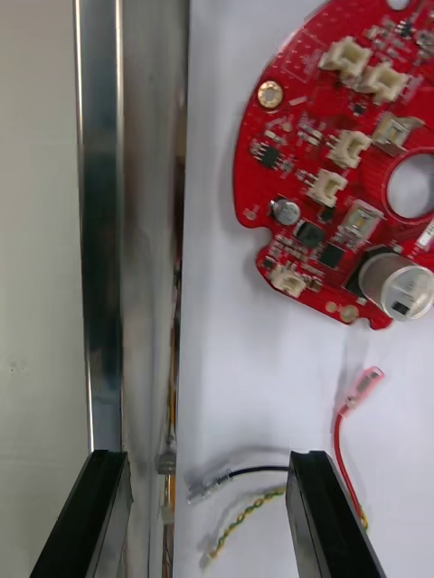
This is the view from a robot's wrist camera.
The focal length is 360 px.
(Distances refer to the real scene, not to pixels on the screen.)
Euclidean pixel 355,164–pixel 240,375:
8 cm
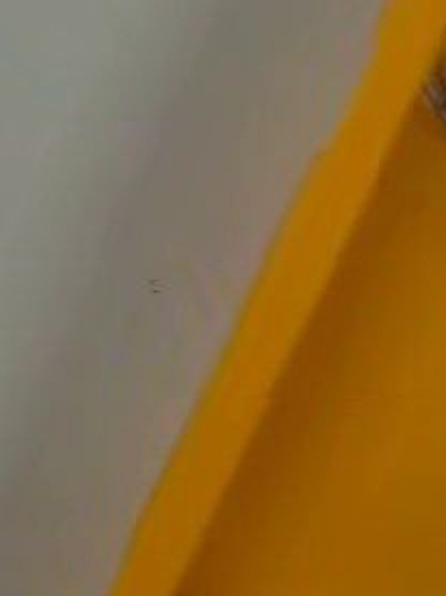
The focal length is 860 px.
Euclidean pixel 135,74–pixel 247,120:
4 cm
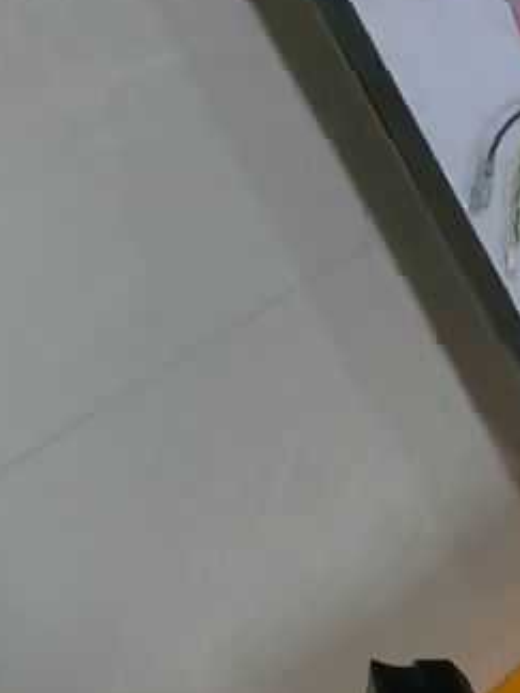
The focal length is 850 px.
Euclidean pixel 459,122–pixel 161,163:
12 cm
